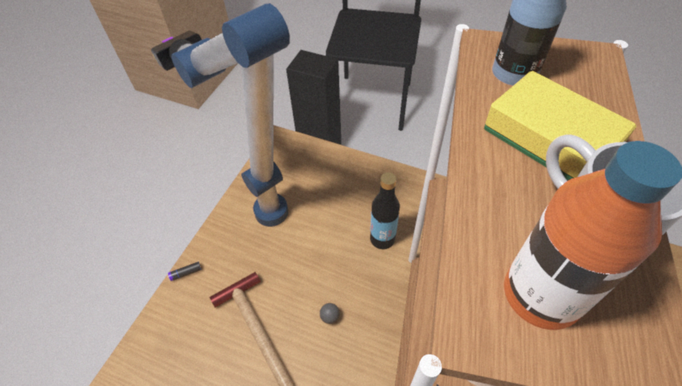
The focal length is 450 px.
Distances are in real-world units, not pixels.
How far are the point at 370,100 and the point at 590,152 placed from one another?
7.804 feet

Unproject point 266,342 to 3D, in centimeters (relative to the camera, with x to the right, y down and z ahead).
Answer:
(-14.9, 30.0, 90.4)

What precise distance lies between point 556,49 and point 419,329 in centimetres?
39.6

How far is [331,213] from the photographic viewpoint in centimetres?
111.3

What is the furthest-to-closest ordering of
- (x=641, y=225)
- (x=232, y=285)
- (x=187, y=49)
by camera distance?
(x=232, y=285) → (x=187, y=49) → (x=641, y=225)

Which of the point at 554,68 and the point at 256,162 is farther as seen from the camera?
the point at 256,162

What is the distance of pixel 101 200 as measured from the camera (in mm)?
2271

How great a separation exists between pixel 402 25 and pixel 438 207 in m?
1.81

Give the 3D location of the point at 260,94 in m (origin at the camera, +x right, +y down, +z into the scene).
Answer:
(-0.124, -0.153, 0.697)

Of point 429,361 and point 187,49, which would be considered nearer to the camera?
point 429,361

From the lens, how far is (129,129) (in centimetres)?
256.2

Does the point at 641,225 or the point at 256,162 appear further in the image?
the point at 256,162

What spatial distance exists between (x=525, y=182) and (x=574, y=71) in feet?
0.58

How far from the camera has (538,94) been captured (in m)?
0.43

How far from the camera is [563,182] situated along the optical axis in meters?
0.38

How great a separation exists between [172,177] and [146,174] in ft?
0.47

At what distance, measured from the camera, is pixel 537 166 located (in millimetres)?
418

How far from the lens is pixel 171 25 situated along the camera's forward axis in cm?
222.7

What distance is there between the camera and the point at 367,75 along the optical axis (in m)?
2.79

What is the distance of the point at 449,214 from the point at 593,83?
24.3cm

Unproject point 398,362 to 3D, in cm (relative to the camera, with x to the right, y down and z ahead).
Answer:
(11.3, 33.2, 88.3)

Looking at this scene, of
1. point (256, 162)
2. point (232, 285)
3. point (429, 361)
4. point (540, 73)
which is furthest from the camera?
point (232, 285)

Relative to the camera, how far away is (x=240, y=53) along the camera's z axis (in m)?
0.61
